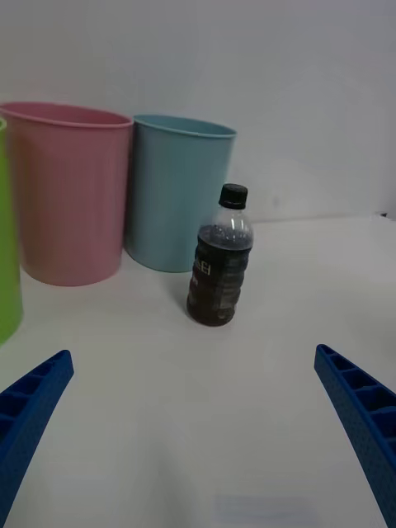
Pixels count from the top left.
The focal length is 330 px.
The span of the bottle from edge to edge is 6.4 centimetres.
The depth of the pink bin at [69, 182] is 39.0 centimetres.
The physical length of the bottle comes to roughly 18.5 centimetres.
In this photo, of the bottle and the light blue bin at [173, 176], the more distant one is the light blue bin.
